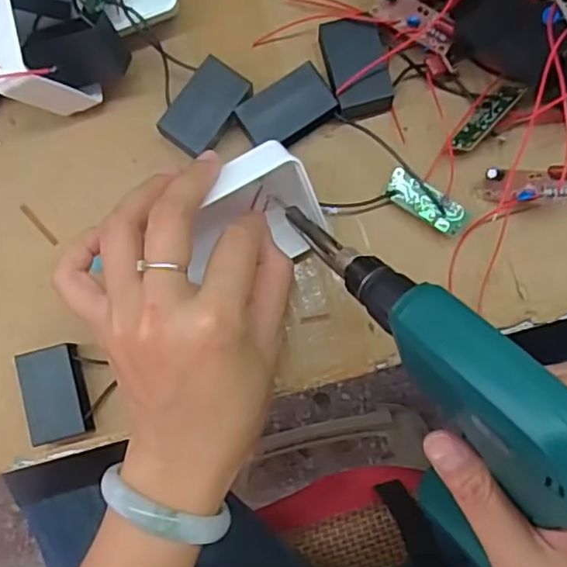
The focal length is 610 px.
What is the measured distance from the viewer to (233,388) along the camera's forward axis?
251 mm

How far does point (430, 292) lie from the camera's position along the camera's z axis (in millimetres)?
231

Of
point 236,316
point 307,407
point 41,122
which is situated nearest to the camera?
point 236,316

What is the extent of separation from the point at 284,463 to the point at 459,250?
79.0 centimetres

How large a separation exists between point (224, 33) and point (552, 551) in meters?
0.30

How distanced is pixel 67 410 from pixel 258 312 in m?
0.11

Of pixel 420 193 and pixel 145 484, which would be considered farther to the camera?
pixel 420 193

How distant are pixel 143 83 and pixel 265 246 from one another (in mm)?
125

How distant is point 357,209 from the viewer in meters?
0.33

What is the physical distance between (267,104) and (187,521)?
0.690ft

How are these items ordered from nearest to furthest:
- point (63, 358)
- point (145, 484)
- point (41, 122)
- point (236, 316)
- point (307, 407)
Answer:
point (236, 316) → point (145, 484) → point (63, 358) → point (41, 122) → point (307, 407)

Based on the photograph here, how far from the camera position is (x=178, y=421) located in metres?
0.26

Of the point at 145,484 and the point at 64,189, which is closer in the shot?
the point at 145,484

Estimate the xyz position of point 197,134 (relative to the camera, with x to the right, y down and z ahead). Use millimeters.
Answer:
(-46, -78, 322)

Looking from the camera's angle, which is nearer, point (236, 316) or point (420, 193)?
point (236, 316)

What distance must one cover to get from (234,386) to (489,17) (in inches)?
8.30

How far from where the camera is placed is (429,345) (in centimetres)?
22.2

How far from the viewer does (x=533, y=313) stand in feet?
1.04

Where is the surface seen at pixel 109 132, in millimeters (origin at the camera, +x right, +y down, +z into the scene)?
(-97, -84, 339)

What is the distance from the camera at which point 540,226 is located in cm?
32.6

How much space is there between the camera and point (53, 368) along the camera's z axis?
308 millimetres

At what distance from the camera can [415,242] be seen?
1.076 ft

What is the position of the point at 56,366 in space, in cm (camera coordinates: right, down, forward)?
(-11.7, 4.3, 30.8)
